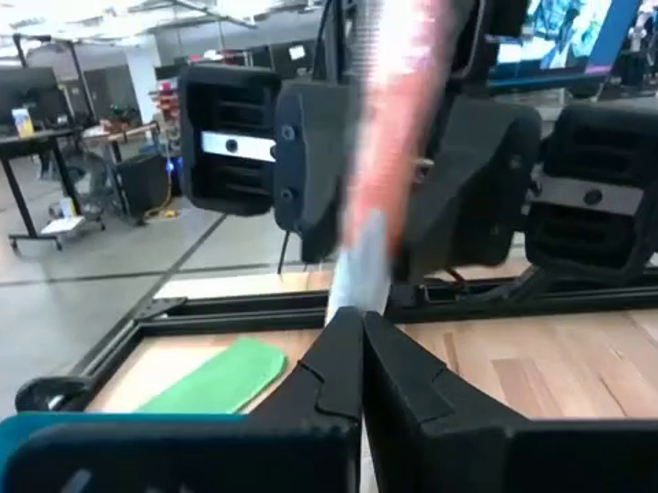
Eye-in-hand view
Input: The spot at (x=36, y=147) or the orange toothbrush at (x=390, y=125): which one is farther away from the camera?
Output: The spot at (x=36, y=147).
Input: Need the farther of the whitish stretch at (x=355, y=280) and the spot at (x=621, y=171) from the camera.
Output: The spot at (x=621, y=171).
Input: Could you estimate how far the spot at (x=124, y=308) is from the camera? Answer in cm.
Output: 265.1 cm.
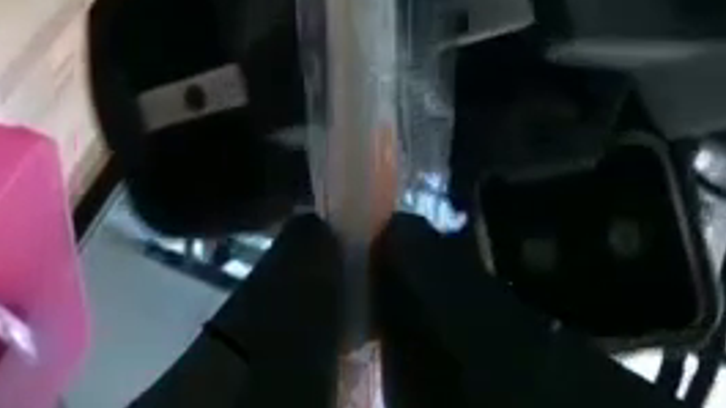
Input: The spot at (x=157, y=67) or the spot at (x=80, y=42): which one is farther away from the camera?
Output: The spot at (x=80, y=42).
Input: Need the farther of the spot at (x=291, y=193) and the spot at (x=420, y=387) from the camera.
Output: The spot at (x=291, y=193).
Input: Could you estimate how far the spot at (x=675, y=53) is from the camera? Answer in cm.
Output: 14.6 cm.
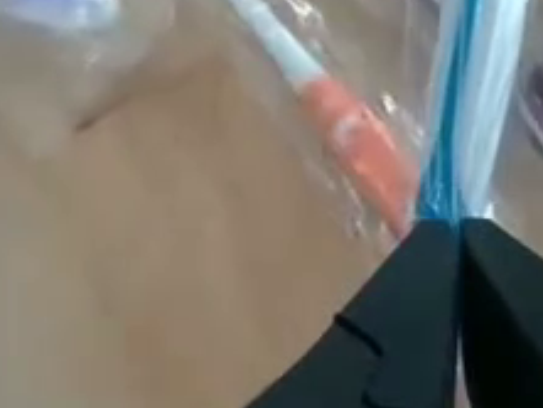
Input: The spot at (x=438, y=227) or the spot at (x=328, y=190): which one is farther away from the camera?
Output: The spot at (x=328, y=190).
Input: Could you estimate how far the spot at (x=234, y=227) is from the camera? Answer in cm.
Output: 16.0 cm.
